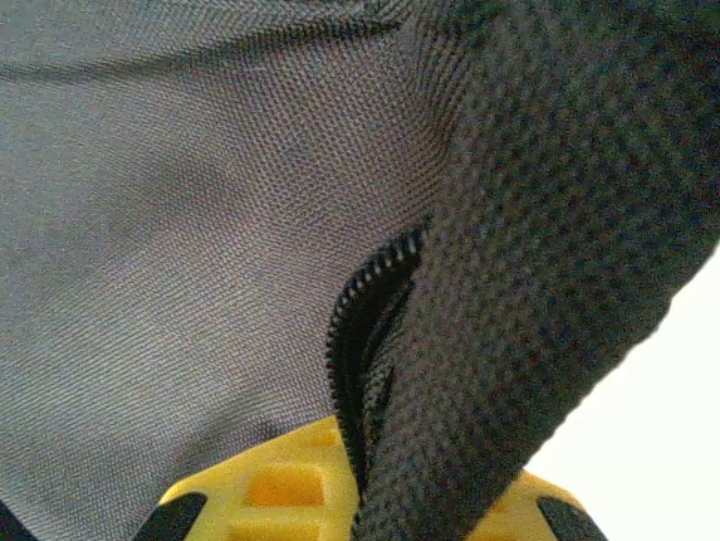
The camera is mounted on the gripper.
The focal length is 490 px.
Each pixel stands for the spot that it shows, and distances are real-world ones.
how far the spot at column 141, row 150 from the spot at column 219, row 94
3.2 centimeters
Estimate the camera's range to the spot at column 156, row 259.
15.6 centimeters
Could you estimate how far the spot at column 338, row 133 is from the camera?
13.1 centimeters
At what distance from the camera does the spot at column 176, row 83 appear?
14.7 centimeters
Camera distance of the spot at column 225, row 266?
14.9 centimeters
